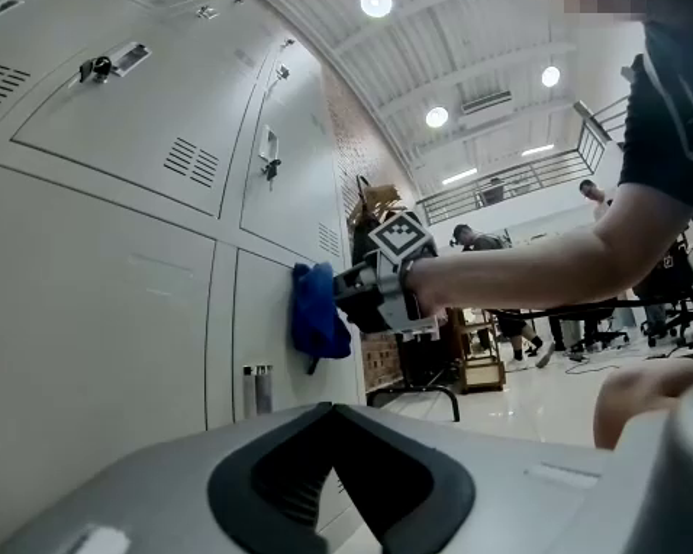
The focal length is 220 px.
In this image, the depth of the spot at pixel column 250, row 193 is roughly 32.3 cm.
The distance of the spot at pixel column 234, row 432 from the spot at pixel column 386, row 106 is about 524.8 cm.
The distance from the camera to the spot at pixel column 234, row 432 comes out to 5.5 cm.
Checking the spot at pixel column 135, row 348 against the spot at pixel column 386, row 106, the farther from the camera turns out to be the spot at pixel column 386, row 106.
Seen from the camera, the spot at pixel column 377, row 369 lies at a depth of 147.8 cm.
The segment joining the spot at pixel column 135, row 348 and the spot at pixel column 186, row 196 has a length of 18.7 cm.
